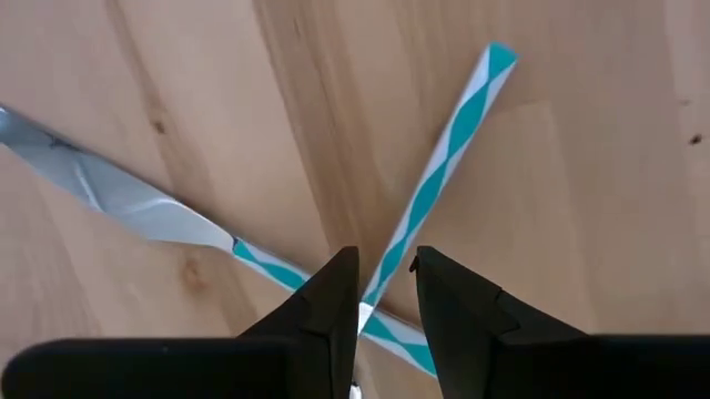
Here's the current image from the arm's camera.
The distance between the lens and the knife at (111, 198) is 129 mm.
From the viewpoint of this photo, the point at (264, 237) is 135 mm away.
The range from the camera to the point at (338, 93) is 130 mm.
From the viewpoint of this photo, the point at (337, 30) is 127 mm away.
The camera sees the point at (337, 85) at a depth of 129 mm.
